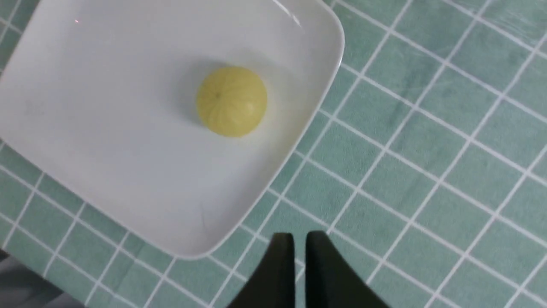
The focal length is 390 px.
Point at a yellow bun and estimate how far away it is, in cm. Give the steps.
Pixel: (232, 97)
Opposite edges: (196, 101), (266, 101)
Size in pixels = 266 - 196 = 70 px
Actual size ≈ 5.2 cm
Distance = focal length × actual size / size in pixels = 390 × 5.2 / 70 = 29.0 cm
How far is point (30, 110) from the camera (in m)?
0.34
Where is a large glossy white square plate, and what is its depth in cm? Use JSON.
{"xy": [114, 59], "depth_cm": 33.2}
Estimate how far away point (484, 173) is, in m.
0.30
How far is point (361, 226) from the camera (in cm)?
32.0
